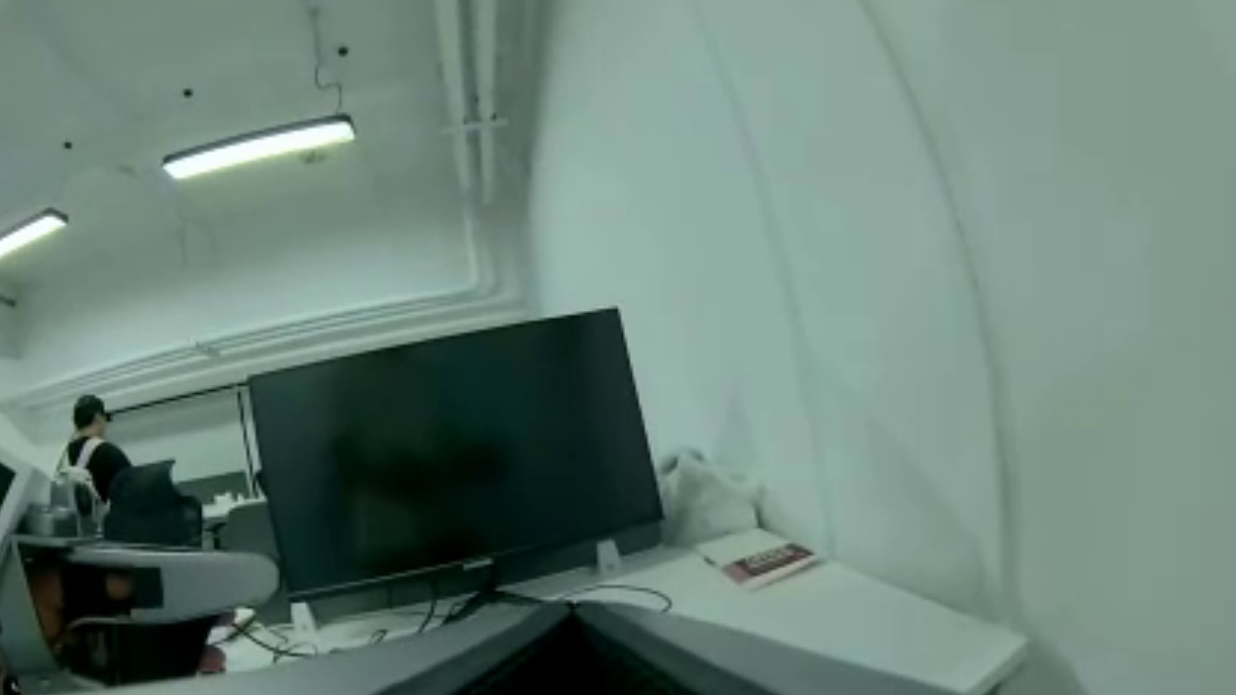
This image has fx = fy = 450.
How wide does the monitor measure? Roughly is fine. -> 0.34m or so.
